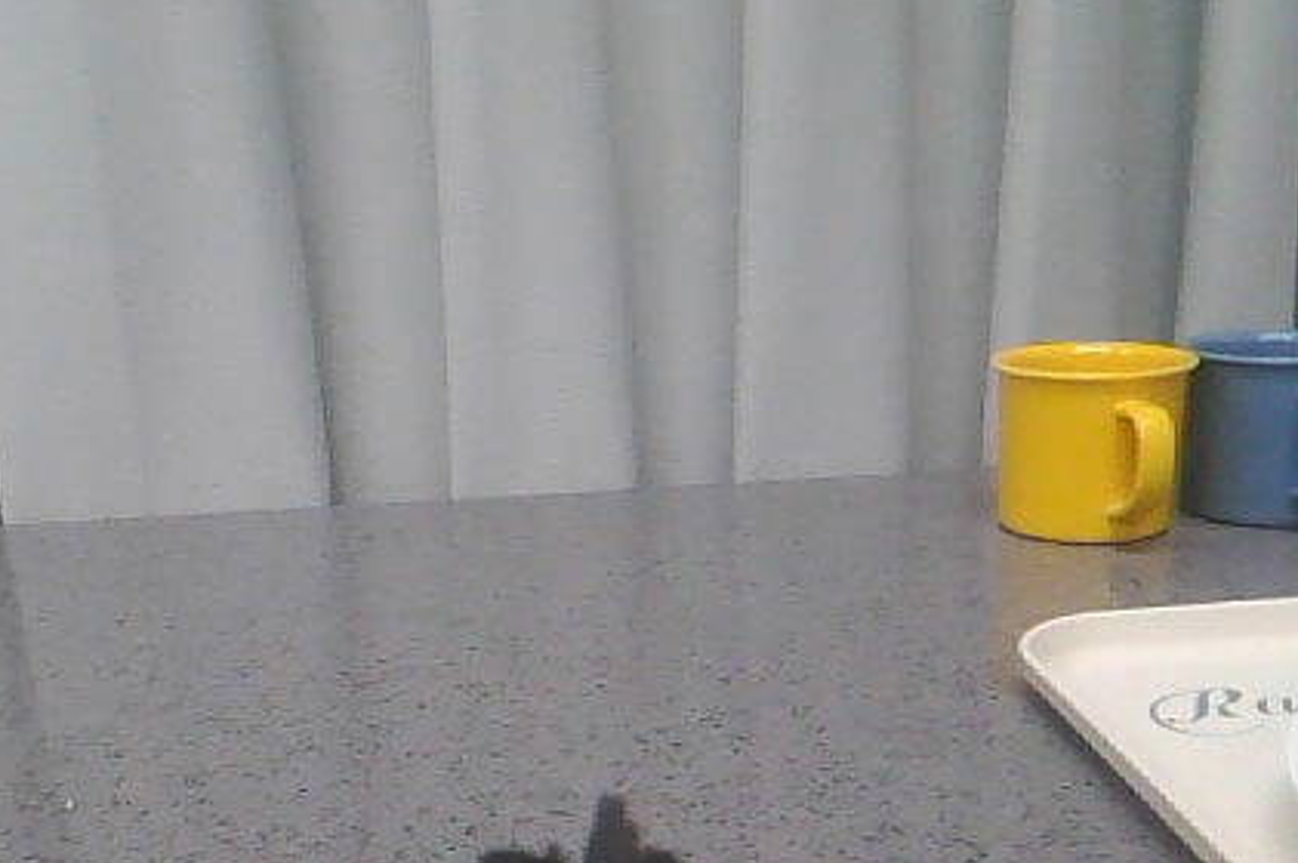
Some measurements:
the yellow cup at (1092, 411) est. width: 7.1 cm
depth of the blue cup at (1277, 405): 58.3 cm
